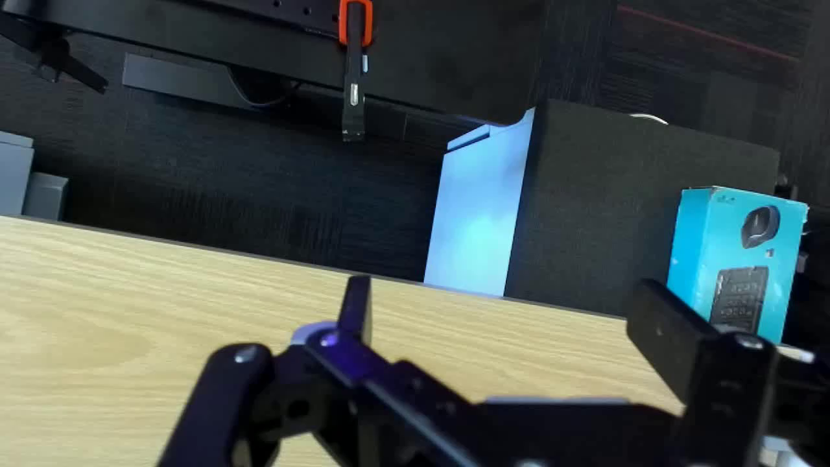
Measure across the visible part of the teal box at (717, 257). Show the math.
True size ≈ 19.9 cm
Opposite edges: (672, 248), (794, 274)
Size in the image = √((794 − 672)² + (274 − 248)²) = 125 px
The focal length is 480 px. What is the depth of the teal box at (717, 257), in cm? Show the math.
Distance = focal length × true size ÷ size in the image = 480 × 19.9 ÷ 125 = 76.4 cm
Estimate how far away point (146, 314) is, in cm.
39.7
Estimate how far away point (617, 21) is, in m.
1.348
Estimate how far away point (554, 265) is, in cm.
71.3
